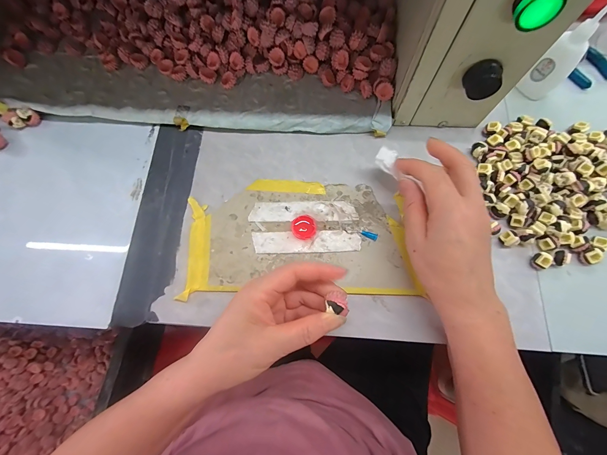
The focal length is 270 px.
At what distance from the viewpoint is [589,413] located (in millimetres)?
460

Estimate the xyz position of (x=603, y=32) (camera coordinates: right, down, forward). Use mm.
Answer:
(394, -257, 350)

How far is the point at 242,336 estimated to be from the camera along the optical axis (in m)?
0.207

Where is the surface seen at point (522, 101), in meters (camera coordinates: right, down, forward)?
(0.277, -0.160, 0.338)

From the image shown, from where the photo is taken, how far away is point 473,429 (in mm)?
227

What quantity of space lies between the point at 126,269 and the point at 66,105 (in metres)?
0.231

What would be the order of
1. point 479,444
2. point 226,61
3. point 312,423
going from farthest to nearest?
point 226,61 → point 312,423 → point 479,444

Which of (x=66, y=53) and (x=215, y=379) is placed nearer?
(x=215, y=379)

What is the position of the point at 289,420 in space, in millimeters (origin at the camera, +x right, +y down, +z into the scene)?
(-16, 217, 301)

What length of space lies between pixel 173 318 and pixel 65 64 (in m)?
0.381

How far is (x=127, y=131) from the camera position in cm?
33.8

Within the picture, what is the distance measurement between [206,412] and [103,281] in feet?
0.700

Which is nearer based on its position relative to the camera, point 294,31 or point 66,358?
point 294,31

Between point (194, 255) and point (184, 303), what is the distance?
5.0cm

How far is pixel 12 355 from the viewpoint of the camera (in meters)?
0.536

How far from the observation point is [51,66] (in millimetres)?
365

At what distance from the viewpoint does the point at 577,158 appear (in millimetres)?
298

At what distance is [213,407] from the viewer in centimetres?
35.0

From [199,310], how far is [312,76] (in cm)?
31.5

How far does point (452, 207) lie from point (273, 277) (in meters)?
0.154

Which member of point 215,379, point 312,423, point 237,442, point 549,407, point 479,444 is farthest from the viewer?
point 549,407

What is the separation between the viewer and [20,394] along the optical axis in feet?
1.728

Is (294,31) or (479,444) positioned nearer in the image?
(479,444)
